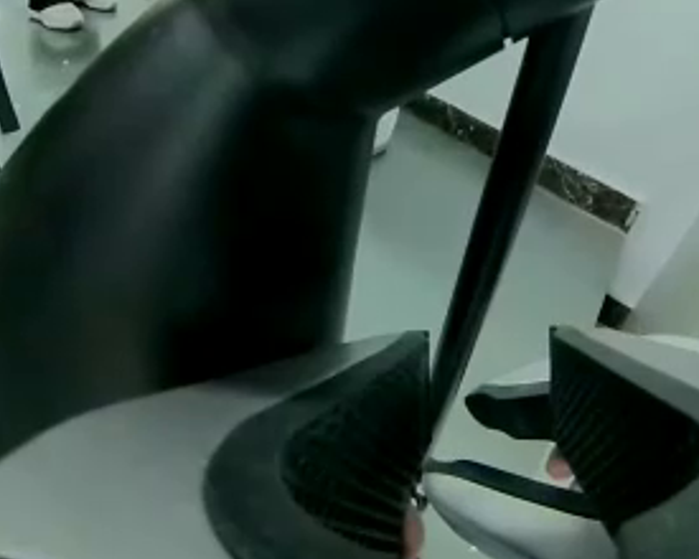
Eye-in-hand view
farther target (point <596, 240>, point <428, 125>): point <428, 125>
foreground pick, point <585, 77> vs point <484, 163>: point <585, 77>
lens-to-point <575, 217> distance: 82 cm
